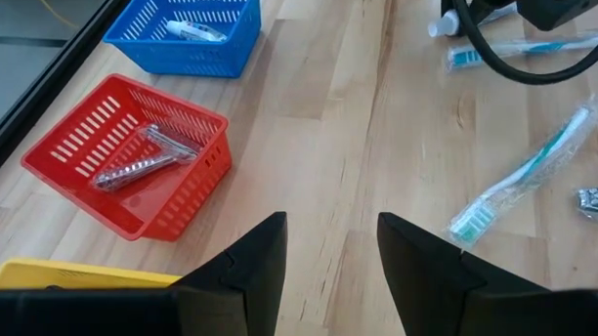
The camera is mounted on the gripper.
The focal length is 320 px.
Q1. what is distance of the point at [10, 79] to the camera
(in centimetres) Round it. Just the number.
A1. 192

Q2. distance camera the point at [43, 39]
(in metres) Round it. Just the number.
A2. 2.09

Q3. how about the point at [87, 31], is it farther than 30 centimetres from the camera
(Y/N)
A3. Y

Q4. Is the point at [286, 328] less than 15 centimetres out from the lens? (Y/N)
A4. N

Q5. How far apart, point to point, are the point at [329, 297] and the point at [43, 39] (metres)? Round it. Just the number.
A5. 2.68

